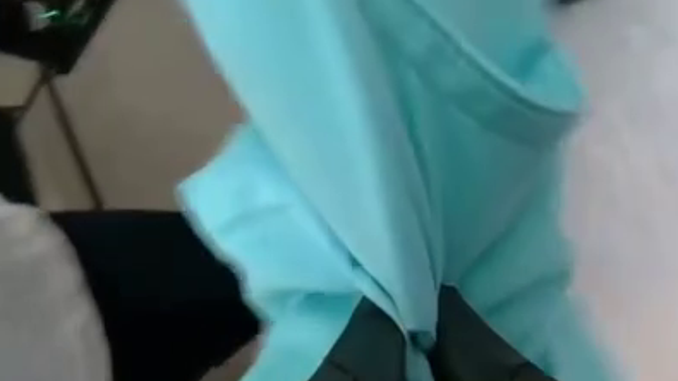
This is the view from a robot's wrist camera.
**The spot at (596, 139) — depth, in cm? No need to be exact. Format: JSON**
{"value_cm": 33}

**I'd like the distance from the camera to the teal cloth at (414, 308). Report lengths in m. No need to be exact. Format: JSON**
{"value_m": 0.09}

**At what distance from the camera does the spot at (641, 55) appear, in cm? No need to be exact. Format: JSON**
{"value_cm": 31}

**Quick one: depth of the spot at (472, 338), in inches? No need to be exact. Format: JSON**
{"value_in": 3}

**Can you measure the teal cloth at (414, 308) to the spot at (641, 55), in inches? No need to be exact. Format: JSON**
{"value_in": 11}

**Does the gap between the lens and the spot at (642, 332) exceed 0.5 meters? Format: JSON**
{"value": false}

